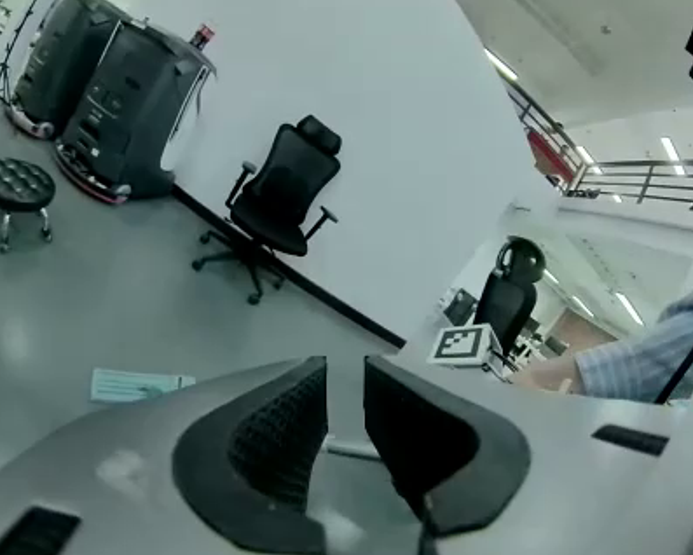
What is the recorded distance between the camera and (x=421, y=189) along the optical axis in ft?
6.38

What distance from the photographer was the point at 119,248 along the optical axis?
1096 mm

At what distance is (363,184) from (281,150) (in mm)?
660

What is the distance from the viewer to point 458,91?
5.450 ft

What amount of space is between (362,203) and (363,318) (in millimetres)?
979

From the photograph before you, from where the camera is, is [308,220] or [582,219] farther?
[582,219]

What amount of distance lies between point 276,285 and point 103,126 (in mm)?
1540

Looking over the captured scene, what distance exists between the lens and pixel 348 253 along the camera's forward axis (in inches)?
82.53

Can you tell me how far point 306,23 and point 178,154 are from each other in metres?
1.39

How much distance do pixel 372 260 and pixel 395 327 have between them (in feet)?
2.17

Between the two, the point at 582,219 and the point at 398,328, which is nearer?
the point at 398,328

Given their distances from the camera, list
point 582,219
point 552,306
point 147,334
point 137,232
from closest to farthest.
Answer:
1. point 147,334
2. point 137,232
3. point 582,219
4. point 552,306

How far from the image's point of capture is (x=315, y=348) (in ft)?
5.36

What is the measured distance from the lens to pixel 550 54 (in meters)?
3.66

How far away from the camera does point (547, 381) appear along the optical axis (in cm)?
22.8

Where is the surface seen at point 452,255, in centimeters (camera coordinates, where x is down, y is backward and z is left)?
(-16.9, -217.2, -91.0)

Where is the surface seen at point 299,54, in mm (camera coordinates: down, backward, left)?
(-1608, -1482, 343)

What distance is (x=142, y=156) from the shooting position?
1.27 meters

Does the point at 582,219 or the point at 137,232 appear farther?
the point at 582,219

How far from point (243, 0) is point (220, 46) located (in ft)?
1.37

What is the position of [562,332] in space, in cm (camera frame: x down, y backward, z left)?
(169.3, -608.6, -579.3)

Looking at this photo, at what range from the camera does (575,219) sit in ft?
10.74

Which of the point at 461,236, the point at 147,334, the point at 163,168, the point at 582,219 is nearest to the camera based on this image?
the point at 147,334
